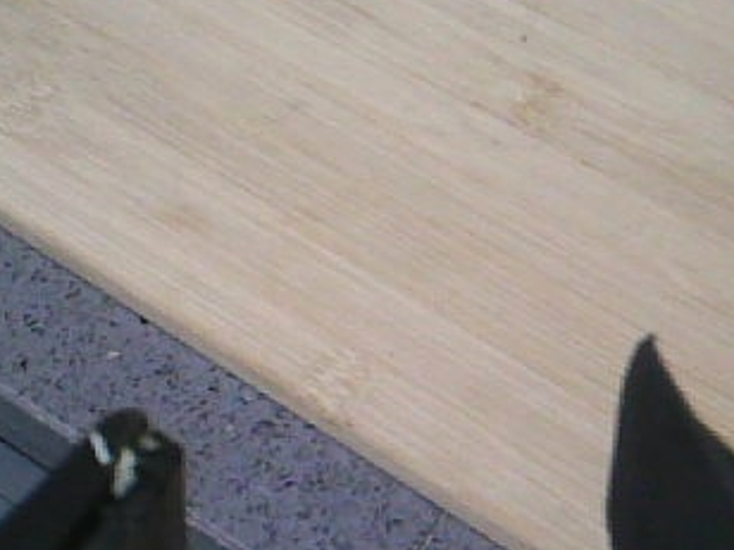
Question: Which has the larger depth value, the surface at (446, 148) or the surface at (125, 532)? Answer in a sentence.
Answer: Of the surface at (446, 148) and the surface at (125, 532), the one sitting further away is the surface at (446, 148).

Question: What's the depth of the surface at (425, 120) in this frame, in centimetres? Answer in a sentence.
Answer: The z-distance from the camera to the surface at (425, 120) is 36.1 centimetres.

Question: how about the surface at (530, 322), is it farther than 21 centimetres from the camera
Return a boolean.
Answer: true

